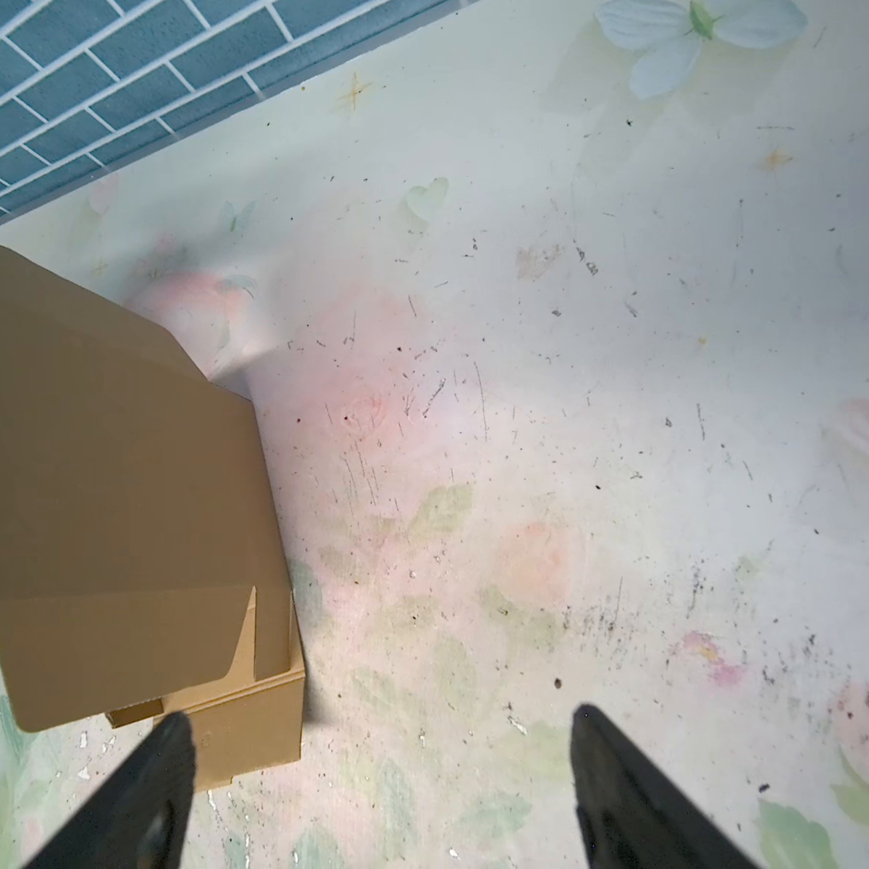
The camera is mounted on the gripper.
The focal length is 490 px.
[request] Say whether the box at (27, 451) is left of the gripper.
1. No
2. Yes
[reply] 2
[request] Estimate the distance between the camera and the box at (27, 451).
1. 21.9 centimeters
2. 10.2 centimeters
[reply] 1
